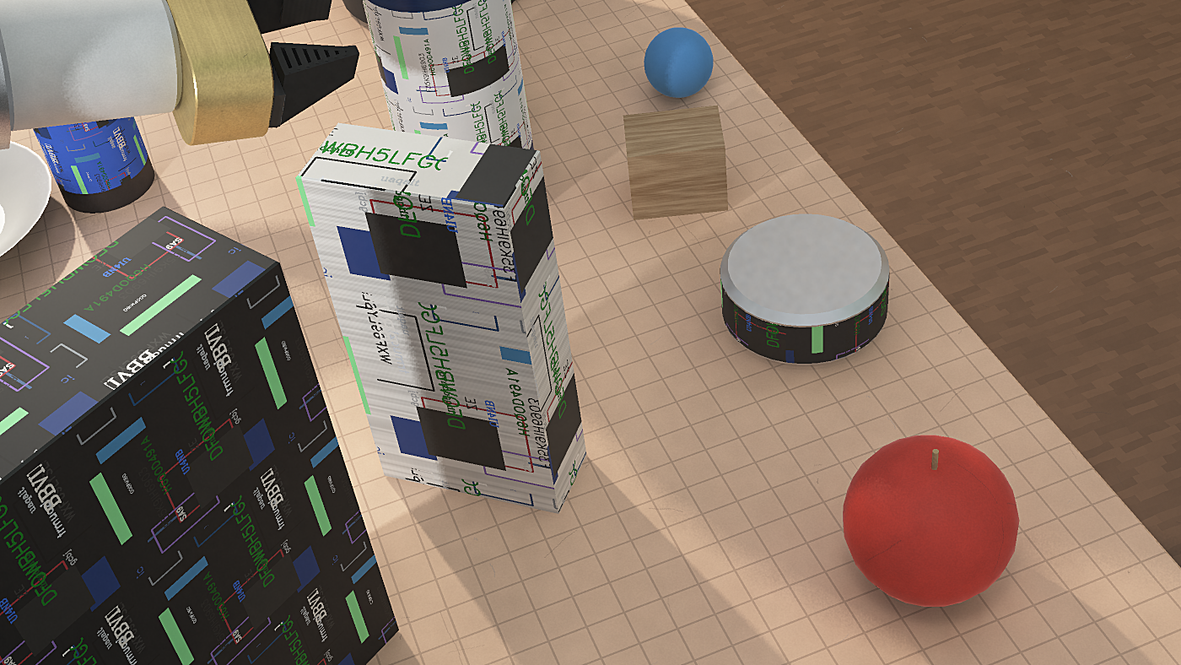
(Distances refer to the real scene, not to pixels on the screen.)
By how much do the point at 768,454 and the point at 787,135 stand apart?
0.254 meters

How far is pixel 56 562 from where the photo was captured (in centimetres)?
47.0

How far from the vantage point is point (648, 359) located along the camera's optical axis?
0.757m

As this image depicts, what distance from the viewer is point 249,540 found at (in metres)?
0.543

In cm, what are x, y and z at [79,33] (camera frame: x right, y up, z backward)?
(-21.6, 12.6, -62.3)

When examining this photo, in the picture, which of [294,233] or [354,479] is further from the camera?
[294,233]

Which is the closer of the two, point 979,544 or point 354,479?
point 979,544

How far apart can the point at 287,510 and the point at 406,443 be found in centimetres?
14.0

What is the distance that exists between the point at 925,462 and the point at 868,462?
1.06 inches

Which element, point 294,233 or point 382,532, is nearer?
point 382,532

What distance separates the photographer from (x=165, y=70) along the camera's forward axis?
0.642 metres

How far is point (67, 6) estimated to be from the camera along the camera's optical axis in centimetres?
62.8

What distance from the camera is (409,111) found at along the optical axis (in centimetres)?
78.6

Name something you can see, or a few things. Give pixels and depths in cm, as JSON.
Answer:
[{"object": "can", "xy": [805, 289], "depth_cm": 73.1}, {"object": "ball", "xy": [678, 62], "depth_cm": 89.1}]

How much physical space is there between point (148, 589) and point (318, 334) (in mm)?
300

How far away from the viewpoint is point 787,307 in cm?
72.3

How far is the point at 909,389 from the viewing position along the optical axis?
723mm

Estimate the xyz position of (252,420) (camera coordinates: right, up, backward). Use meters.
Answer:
(-0.119, -0.031, -0.521)
